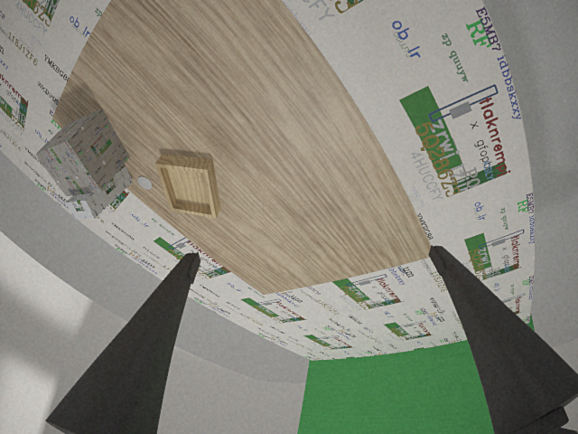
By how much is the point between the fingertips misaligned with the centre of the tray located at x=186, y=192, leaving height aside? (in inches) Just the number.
8.9
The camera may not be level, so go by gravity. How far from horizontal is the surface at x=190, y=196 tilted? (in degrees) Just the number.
0
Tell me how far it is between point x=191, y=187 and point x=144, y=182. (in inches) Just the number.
3.2
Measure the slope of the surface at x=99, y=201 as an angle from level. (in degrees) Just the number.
90
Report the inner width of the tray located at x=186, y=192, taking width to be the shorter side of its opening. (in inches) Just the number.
2.4
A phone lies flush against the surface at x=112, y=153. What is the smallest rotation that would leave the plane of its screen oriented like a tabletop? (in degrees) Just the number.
90
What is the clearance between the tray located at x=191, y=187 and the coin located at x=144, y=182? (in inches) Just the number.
1.3
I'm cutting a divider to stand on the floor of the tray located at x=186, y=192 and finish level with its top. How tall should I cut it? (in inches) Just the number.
0.5
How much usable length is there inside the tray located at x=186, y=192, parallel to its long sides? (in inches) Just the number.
2.9
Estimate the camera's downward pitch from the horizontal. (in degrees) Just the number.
41
